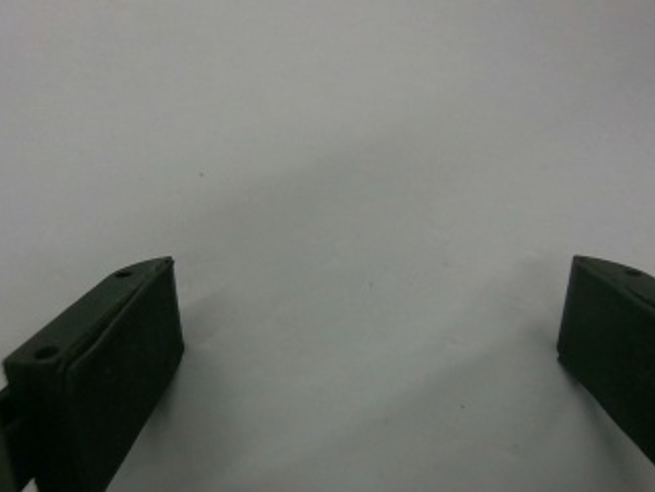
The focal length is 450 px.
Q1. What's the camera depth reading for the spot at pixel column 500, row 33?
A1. Approx. 15.6 cm

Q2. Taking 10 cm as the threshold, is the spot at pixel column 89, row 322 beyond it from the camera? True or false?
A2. False

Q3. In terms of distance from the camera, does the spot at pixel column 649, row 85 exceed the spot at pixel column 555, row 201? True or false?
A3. True

